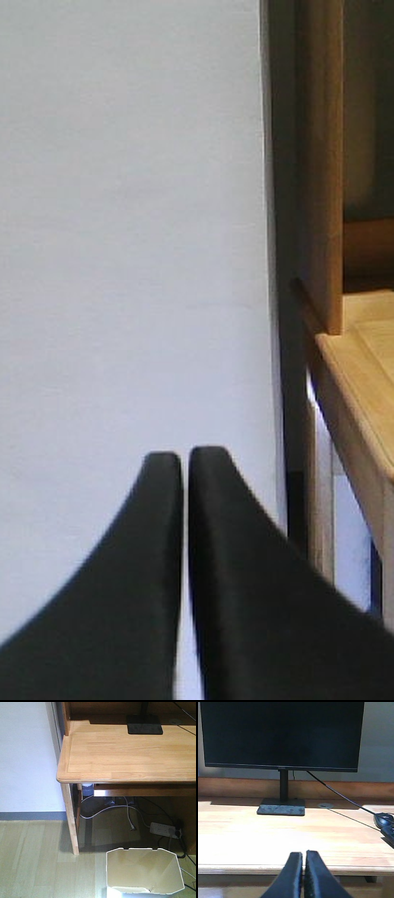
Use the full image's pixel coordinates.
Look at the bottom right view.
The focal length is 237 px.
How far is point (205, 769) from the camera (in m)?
1.031
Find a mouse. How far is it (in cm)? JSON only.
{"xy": [384, 818], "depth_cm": 78.7}
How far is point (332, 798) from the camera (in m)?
1.056
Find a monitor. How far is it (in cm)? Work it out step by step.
Location: (282, 735)
Endpoints: (204, 758), (358, 758)
Apparent span = 358 - 204 = 154 px
True span ≈ 53.7 cm
Depth = focal length × true span / apparent span = 237 × 53.7 / 154 = 82.6 cm
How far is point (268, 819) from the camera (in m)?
0.808
